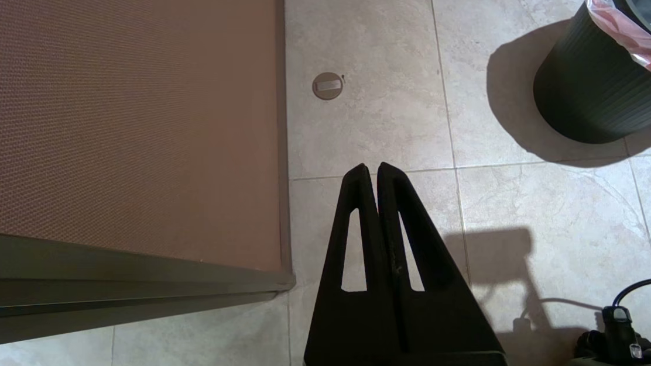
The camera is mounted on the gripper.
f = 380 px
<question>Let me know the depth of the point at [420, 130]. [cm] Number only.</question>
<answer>70.2</answer>
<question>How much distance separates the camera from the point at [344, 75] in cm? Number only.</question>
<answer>74.5</answer>
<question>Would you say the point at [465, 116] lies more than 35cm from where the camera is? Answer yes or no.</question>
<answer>Yes.</answer>
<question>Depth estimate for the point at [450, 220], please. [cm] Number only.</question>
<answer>65.3</answer>
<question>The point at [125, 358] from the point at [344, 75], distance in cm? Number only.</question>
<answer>63.4</answer>
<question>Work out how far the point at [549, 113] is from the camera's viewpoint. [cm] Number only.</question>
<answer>66.9</answer>
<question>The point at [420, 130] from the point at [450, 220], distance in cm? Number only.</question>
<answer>17.4</answer>
